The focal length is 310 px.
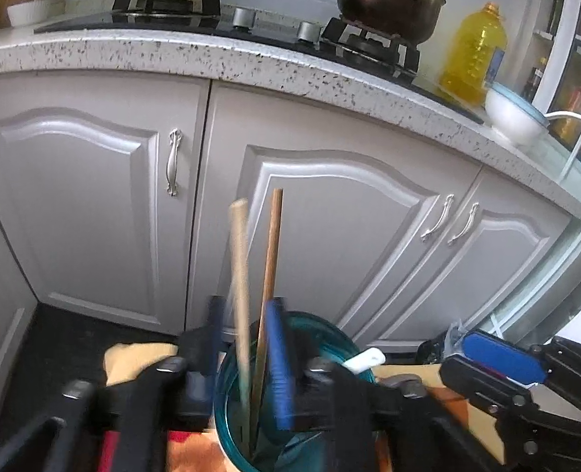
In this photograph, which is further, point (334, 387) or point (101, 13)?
point (101, 13)

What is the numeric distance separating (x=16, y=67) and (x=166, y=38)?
220 mm

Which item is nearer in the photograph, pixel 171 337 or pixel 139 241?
pixel 139 241

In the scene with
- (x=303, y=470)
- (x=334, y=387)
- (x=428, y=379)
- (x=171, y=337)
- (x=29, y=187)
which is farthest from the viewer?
(x=171, y=337)

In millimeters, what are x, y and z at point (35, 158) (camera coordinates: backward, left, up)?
(-352, 402, 128)

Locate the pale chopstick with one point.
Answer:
[240,287]

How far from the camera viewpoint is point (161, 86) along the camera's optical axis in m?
0.316

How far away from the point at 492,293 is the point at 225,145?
794 millimetres

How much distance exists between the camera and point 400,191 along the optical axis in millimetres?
464

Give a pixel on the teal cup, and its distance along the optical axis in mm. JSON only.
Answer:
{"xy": [273, 456], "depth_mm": 177}

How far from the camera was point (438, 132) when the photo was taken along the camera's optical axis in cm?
36.6

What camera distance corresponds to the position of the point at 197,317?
2.244 feet

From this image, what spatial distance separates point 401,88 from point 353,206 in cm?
19.7

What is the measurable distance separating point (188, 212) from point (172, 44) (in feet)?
0.864

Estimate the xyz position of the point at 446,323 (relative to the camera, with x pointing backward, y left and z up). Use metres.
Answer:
(-0.804, -0.472, -0.256)

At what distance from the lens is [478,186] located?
46.2cm

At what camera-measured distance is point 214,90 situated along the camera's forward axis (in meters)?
0.334

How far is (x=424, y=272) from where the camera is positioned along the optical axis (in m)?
0.616

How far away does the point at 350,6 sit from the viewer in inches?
18.65
